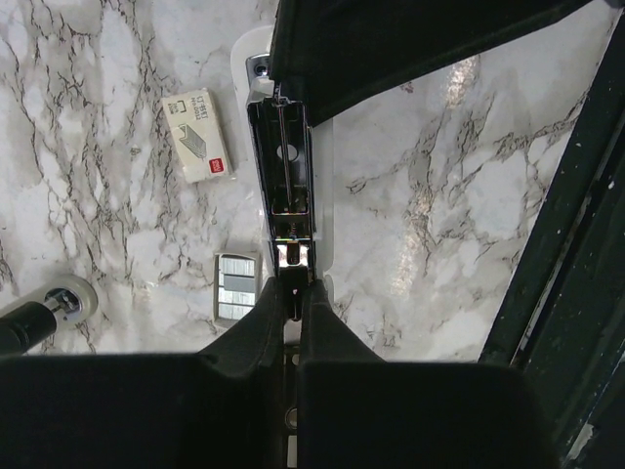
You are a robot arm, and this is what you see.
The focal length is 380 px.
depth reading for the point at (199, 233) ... 0.27 meters
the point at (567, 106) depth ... 0.23 meters
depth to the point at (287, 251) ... 0.13 meters
